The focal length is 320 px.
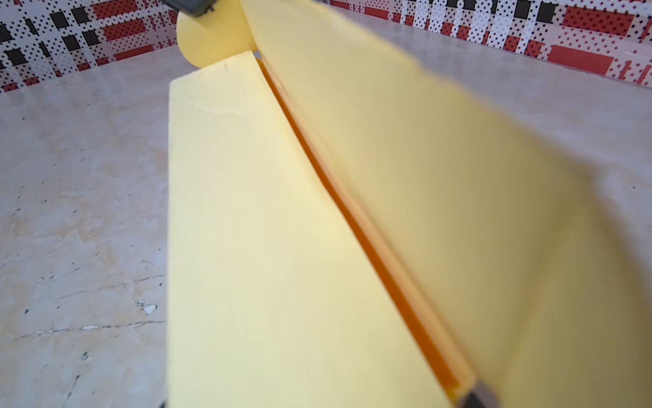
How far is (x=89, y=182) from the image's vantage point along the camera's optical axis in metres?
0.282

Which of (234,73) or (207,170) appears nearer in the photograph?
(207,170)

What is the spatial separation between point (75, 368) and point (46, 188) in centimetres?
18.9

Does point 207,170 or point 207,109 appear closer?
point 207,170

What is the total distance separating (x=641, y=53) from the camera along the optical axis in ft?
1.178

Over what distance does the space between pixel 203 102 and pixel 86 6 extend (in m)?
0.586

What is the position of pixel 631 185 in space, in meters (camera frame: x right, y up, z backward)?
(0.211, 0.013, -0.230)

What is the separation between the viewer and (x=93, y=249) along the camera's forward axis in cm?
22.5

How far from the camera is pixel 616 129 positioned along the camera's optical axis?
10.86 inches

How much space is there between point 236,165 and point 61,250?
216mm

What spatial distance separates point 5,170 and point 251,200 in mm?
375

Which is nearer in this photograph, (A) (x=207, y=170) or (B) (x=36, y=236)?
(A) (x=207, y=170)

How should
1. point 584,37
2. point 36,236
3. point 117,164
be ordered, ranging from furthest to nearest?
point 584,37 → point 117,164 → point 36,236

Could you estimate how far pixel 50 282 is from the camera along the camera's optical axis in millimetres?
209

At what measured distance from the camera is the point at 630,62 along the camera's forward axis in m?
0.368

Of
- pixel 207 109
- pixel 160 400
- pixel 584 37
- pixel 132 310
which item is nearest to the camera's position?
pixel 207 109

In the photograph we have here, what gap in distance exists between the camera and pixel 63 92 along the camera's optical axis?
0.435 metres

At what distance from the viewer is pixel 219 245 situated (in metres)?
0.076

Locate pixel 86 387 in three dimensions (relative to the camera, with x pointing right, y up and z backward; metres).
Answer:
(-0.120, -0.085, -0.162)

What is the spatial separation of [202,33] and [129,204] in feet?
0.587

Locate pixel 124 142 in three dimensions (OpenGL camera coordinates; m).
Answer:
(-0.212, 0.061, -0.328)

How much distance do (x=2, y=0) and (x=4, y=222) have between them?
0.418m

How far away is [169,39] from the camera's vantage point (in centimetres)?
59.1
